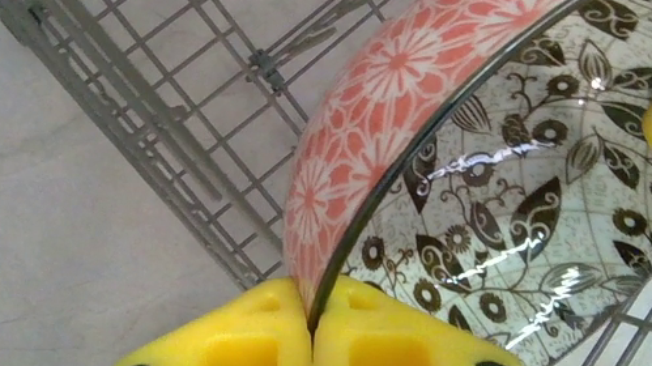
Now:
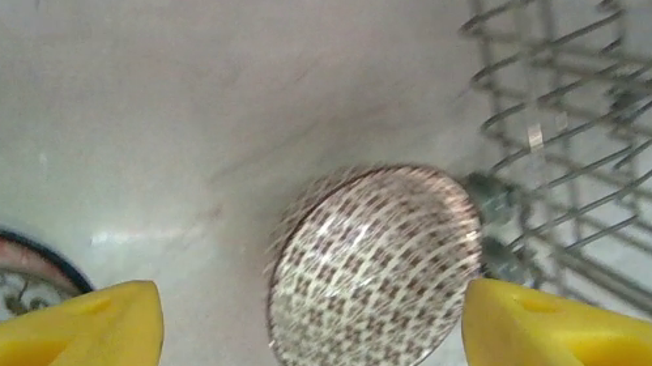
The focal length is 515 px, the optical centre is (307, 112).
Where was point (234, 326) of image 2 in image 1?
out of view
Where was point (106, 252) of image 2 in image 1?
out of view
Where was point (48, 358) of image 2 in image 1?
on the gripper
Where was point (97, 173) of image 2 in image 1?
out of view
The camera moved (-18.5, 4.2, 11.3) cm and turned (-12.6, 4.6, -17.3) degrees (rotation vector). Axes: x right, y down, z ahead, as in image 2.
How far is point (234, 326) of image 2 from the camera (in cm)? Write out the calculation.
Match in image 1: out of view, so can't triangulate
Depth ≈ 27.7 cm
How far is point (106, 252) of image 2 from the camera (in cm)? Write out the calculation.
Match in image 1: out of view, so can't triangulate
Depth ≈ 23.7 cm
